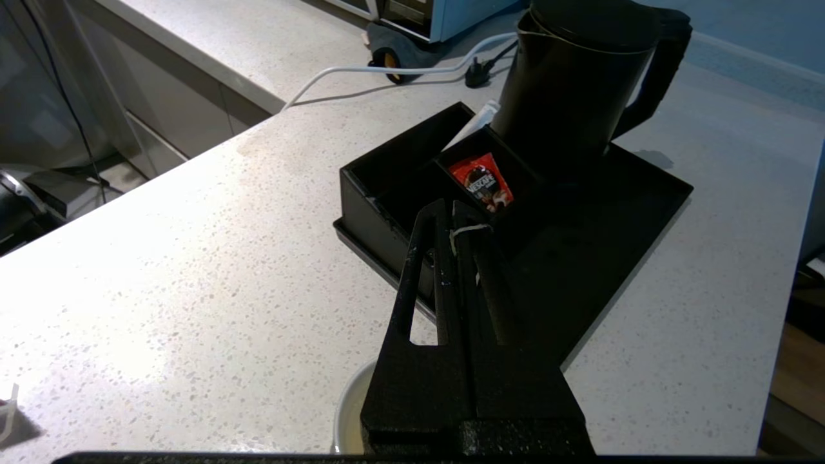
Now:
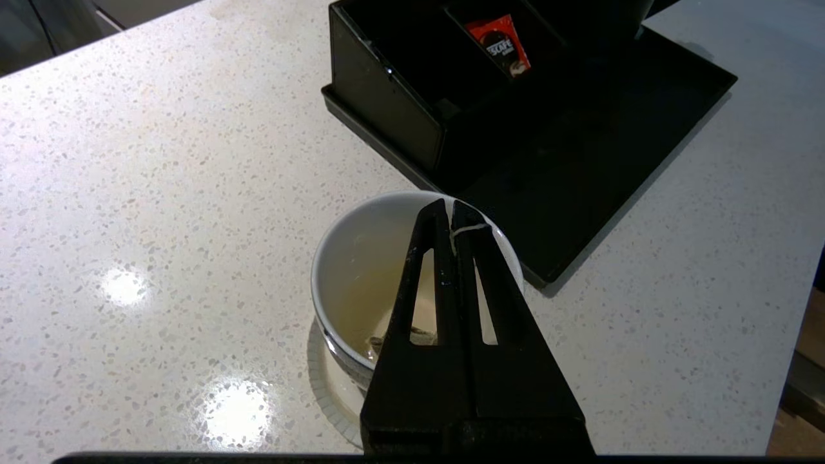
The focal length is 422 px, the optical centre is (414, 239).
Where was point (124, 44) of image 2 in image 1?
[169, 184]
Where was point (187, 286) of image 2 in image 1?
[224, 413]
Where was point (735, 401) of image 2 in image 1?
out of view
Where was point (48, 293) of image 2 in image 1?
[108, 425]
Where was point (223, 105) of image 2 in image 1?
[250, 238]
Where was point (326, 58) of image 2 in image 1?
[336, 188]
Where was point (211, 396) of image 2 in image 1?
out of view
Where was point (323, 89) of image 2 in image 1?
[335, 222]
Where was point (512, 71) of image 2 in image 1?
[494, 199]
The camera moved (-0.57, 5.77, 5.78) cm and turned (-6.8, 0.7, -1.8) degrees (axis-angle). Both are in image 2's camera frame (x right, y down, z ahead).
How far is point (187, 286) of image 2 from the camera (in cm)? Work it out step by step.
Match in image 1: (224, 413)
Lens distortion: small
Without the rotation = (224, 413) rotated by (6.8, -0.7, 1.8) degrees = (221, 352)
Parallax in y = 352 - 286 = 66 px
Pixels from centre = 352 - 239 = 113 px
Depth = (focal length * move down - pixels from centre * move ahead) / parallax = (422 * 5.77 - 113 * 5.78) / 66 = (2434.94 - 653.14) / 66 = 1781.8 / 66 = 27.0 cm
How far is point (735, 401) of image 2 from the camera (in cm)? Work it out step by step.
Match in image 1: out of view, so can't triangulate
Depth by eye ≈ 26.8 cm
